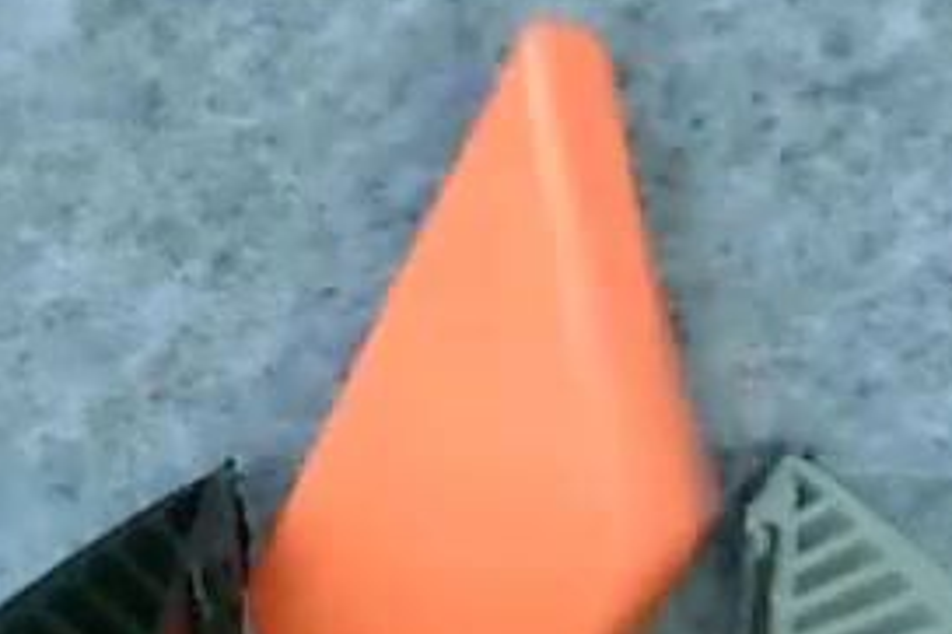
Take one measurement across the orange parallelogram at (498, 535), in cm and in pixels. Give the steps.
Physical size ≈ 2.7 cm
Edge pixels: (316, 443), (650, 613)
Size in the image = √((650 - 316)² + (613 - 443)²) = 375 px
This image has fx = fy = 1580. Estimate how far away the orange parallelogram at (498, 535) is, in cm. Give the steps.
Distance = focal length × physical size / size in the image = 1580 × 2.7 / 375 = 11.4 cm
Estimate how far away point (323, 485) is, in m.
0.115
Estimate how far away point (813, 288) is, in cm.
11.2
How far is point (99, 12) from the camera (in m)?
0.106
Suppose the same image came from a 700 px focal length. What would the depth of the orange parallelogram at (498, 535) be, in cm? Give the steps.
Distance = focal length × physical size / size in the image = 700 × 2.7 / 375 = 5.0 cm
